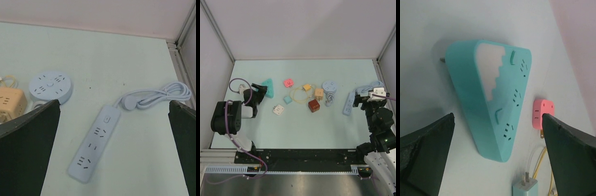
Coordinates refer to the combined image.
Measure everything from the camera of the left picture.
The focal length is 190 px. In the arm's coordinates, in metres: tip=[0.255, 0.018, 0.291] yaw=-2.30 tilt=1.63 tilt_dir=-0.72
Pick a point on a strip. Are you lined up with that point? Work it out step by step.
Strip: pixel (95, 143)
Where the gripper would land if lowered straight down: (96, 189)
Offset right in the image: about -0.008 m
Offset up in the image: about 0.078 m
Image right, in the arm's axes = (cos(yaw), sin(yaw)) = (cos(-2.30), sin(-2.30)) = (-0.666, -0.746)
Image up, in the arm's axes = (-sin(yaw), cos(yaw)) = (0.746, -0.666)
Move = offset right * image right + offset up * image up = -0.008 * (-0.666, -0.746) + 0.078 * (0.746, -0.666) = (0.064, -0.046) m
New position = tip + move = (0.255, 0.018) + (0.064, -0.046) = (0.319, -0.028) m
Length of the move = sqrt(0.064^2 + (-0.046)^2) = 0.079 m
Lined up (within 0.02 m)? 0.079 >= 0.02, so no
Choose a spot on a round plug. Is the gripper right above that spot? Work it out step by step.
Round plug: pixel (128, 101)
Where the gripper would land if lowered straight down: (96, 189)
Offset right in the image: about 0.065 m
Offset up in the image: about 0.187 m
Image right, in the arm's axes = (cos(yaw), sin(yaw)) = (cos(-2.30), sin(-2.30)) = (-0.666, -0.746)
Image up, in the arm's axes = (-sin(yaw), cos(yaw)) = (0.746, -0.666)
Move = offset right * image right + offset up * image up = 0.065 * (-0.666, -0.746) + 0.187 * (0.746, -0.666) = (0.096, -0.173) m
New position = tip + move = (0.255, 0.018) + (0.096, -0.173) = (0.351, -0.155) m
Length of the move = sqrt(0.096^2 + (-0.173)^2) = 0.198 m
Lined up (within 0.02 m)? 0.198 >= 0.02, so no
